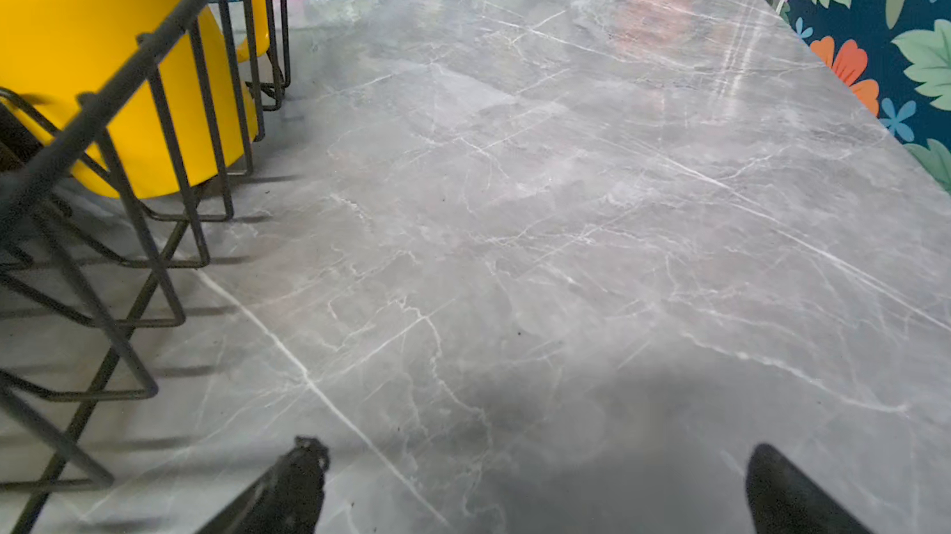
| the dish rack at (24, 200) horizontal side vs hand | left |
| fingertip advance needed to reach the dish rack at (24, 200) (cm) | 1.0 |
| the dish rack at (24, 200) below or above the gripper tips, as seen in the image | above |
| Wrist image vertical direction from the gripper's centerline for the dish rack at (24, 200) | up |
